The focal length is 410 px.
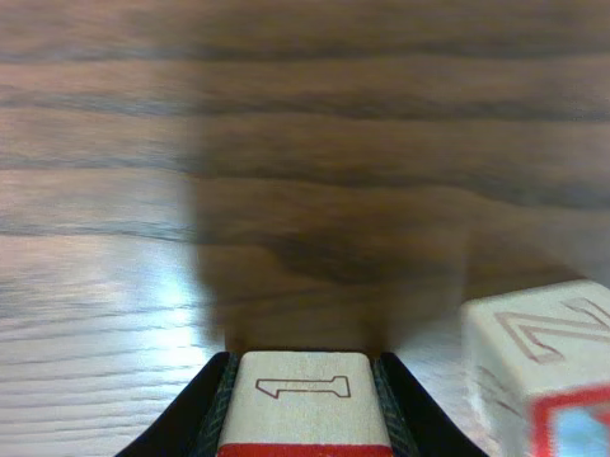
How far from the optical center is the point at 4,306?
0.095 meters

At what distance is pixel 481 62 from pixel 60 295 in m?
0.102

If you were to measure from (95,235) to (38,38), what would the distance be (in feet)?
0.130

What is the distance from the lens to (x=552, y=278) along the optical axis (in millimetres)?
90

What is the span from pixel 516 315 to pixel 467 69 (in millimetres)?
50

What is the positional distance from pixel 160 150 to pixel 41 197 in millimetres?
29

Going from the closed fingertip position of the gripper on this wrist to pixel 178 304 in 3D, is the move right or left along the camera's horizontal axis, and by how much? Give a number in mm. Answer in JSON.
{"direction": "left", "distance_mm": 27}

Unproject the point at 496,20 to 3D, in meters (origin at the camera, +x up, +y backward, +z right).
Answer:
(0.038, -0.075, 0.035)

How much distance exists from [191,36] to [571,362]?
8.8 cm

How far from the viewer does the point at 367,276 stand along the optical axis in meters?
0.091

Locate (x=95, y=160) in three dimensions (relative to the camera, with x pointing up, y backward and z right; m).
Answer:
(0.014, -0.084, -0.043)

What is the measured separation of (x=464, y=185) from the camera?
0.085 metres

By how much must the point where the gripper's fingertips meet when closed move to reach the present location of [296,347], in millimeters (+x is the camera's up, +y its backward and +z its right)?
(6, -1, 0)

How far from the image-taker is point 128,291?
93mm

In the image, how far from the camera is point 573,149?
0.082 meters

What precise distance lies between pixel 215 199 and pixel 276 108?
2.3cm

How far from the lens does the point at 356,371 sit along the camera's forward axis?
86 mm

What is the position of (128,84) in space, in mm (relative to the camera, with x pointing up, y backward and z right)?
(28, -79, -34)

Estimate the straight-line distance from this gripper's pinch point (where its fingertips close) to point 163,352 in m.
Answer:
0.032

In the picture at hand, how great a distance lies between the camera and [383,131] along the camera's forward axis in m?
0.081

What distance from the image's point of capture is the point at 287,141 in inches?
3.24

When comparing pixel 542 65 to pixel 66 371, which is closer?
pixel 542 65
